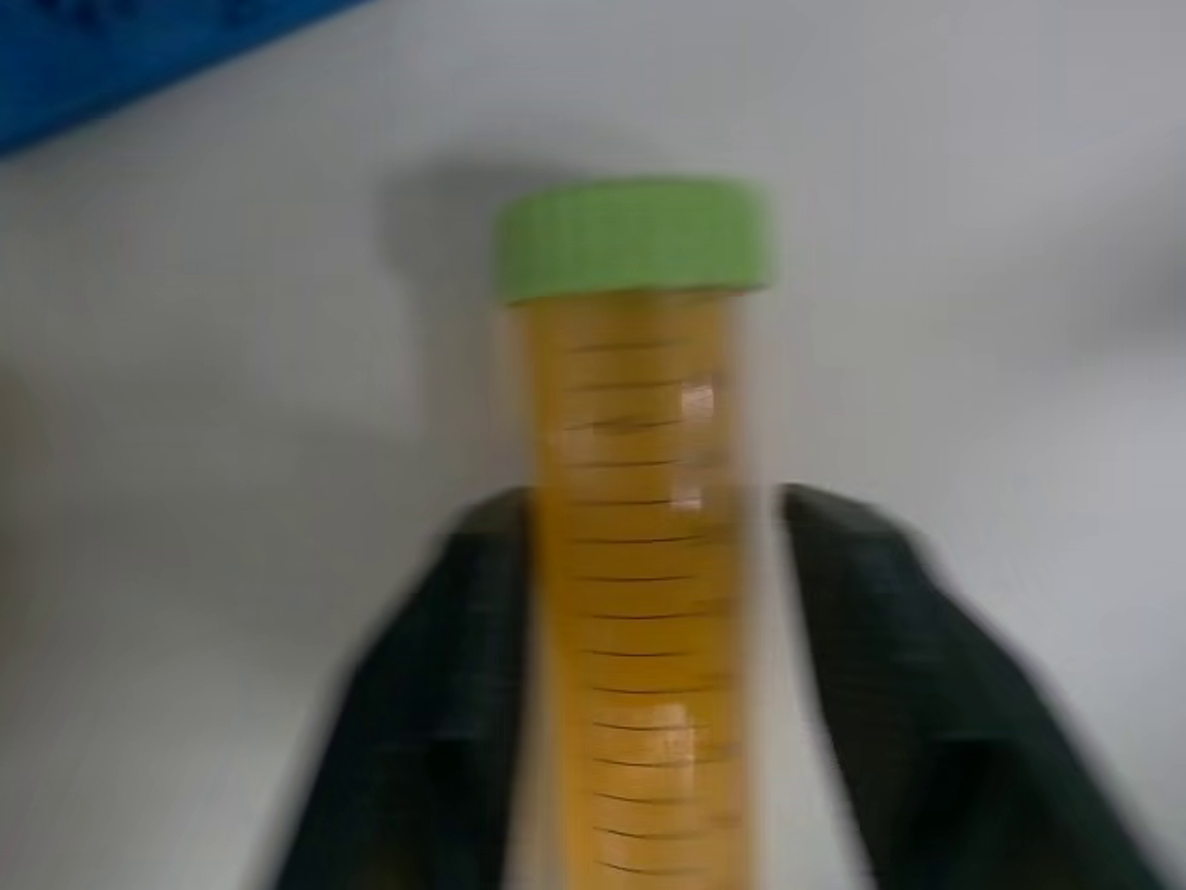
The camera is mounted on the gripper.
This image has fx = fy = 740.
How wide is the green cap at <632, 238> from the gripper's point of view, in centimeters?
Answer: About 1.2 cm
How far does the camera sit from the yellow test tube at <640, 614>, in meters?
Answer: About 0.094 m
